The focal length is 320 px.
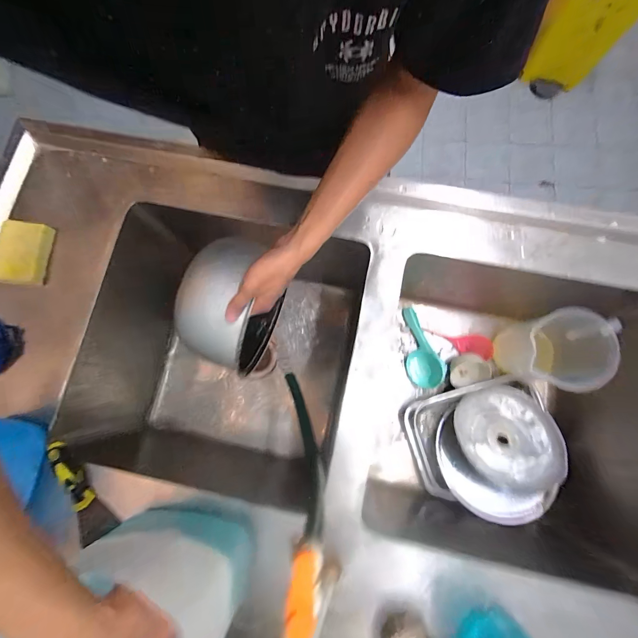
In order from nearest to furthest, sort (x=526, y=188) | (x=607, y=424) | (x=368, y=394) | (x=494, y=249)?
1. (x=494, y=249)
2. (x=607, y=424)
3. (x=368, y=394)
4. (x=526, y=188)

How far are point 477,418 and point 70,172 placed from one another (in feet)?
3.212

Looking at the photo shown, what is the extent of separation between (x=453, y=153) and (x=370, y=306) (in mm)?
1378

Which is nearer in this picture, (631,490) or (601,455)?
(631,490)

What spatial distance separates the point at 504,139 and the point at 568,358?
50.37 inches

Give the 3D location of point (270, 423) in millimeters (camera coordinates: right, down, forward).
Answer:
(-117, 254, 775)

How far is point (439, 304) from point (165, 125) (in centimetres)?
72.2

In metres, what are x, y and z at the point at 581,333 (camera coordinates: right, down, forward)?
(0.538, 0.030, 0.653)

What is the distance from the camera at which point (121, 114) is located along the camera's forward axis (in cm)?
59.8

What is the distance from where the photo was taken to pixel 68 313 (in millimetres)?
568

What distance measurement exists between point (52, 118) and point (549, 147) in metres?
1.784

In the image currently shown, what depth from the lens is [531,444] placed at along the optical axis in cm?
69.7

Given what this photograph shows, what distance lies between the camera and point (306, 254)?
0.406 metres

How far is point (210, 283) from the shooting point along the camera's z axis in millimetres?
563

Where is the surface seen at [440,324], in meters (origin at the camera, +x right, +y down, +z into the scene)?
(0.313, 0.015, 0.820)

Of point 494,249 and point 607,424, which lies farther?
point 607,424

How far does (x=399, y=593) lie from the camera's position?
0.472 meters

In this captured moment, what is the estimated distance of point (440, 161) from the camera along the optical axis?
1545 millimetres

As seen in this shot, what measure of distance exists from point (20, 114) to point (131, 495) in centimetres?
70.7

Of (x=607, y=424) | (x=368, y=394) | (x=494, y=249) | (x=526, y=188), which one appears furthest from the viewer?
(x=526, y=188)

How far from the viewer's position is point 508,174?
1.434 meters

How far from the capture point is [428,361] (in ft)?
2.582
